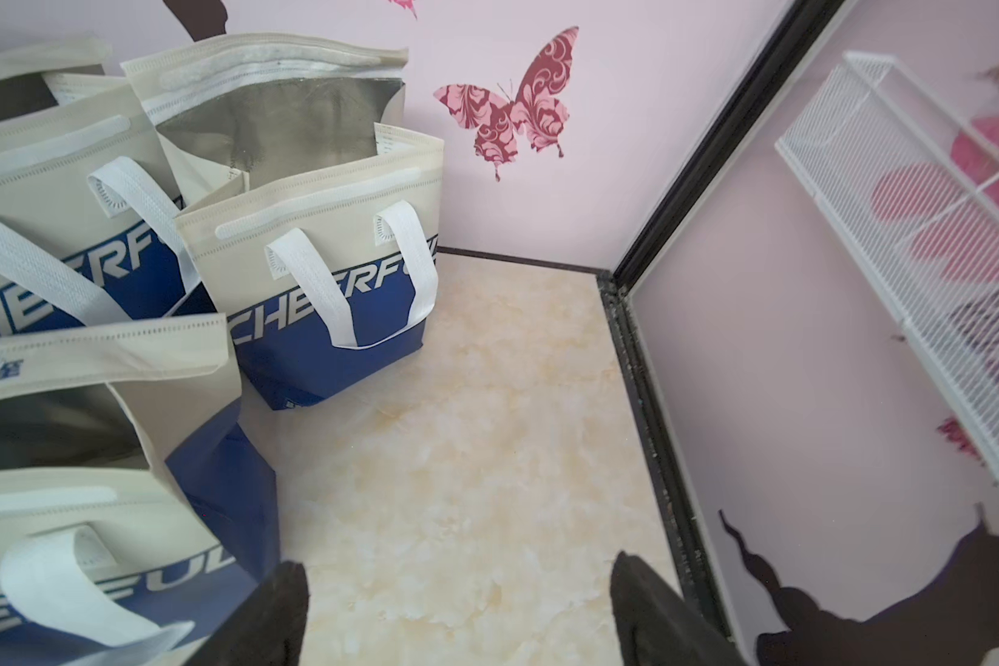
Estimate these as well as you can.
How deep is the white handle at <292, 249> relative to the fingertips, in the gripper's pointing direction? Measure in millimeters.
225 millimeters

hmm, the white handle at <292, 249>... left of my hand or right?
left

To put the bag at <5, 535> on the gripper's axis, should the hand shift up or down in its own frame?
down

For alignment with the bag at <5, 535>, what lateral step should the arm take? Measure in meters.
0.207 meters left

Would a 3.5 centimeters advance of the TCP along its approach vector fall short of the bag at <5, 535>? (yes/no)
yes

